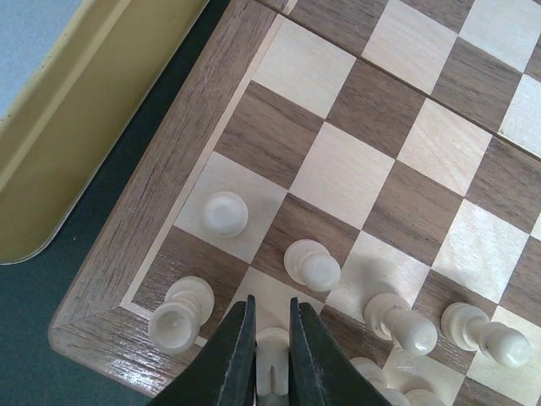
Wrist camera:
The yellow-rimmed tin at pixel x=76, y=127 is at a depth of 0.108m.
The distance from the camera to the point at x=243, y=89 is 0.120m.
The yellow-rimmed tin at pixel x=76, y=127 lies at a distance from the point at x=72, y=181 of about 0.026m.
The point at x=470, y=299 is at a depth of 0.125m.
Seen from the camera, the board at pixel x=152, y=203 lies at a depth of 0.116m.
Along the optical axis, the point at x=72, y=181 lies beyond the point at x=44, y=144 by 0.026m.
